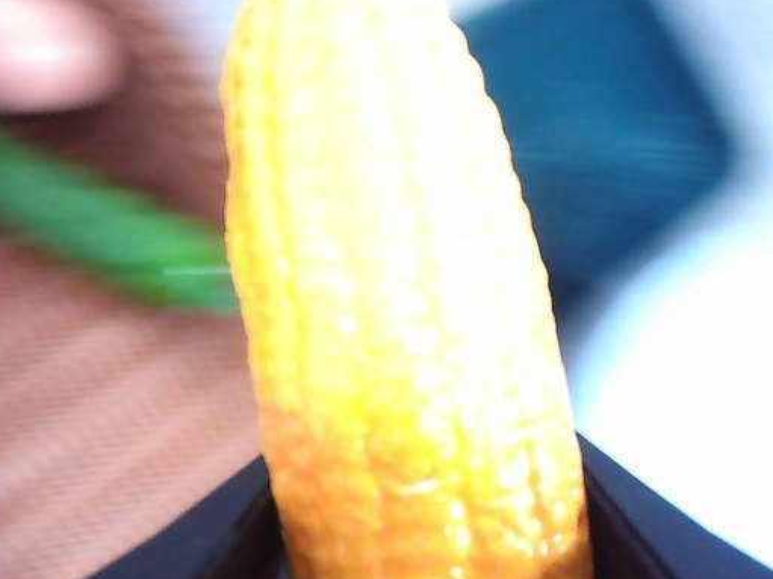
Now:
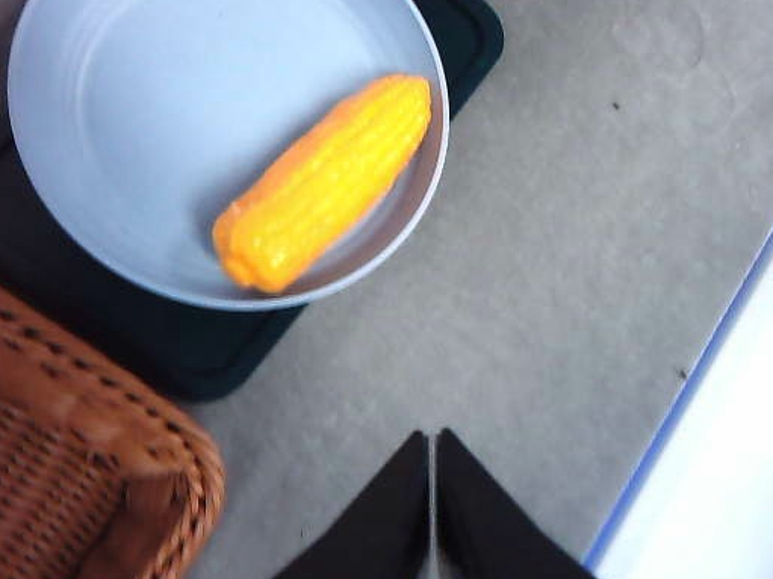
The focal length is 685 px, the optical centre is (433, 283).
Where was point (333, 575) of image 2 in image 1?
on the gripper
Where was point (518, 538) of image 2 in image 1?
on the gripper
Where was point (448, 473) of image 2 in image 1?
on the gripper
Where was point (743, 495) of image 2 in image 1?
out of view
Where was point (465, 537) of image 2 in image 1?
on the gripper
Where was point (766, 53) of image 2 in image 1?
out of view
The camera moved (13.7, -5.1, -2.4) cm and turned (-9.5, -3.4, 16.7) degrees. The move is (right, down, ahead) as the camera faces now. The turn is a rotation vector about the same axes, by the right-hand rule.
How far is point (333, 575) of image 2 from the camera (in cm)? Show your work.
In image 1: it moves with the camera, so can't triangulate
Depth: about 7.7 cm
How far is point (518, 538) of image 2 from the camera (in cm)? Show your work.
In image 1: it moves with the camera, so can't triangulate
Depth: about 8.4 cm
